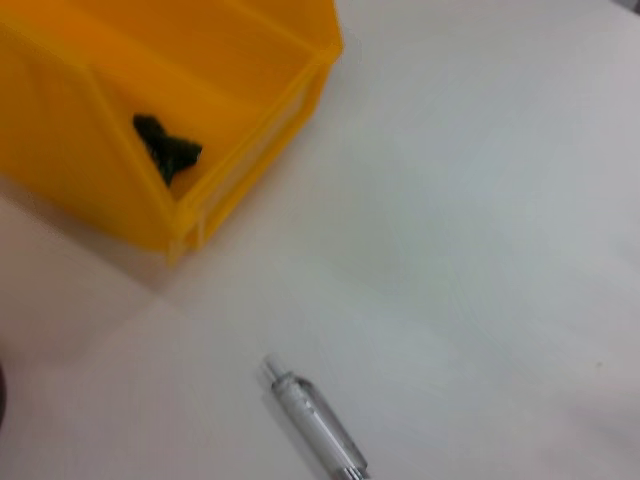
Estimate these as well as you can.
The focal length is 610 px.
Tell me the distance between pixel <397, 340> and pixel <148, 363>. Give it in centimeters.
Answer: About 11.3 centimeters
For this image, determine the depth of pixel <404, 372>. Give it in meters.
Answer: About 0.279 meters
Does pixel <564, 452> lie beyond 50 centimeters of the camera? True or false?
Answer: False
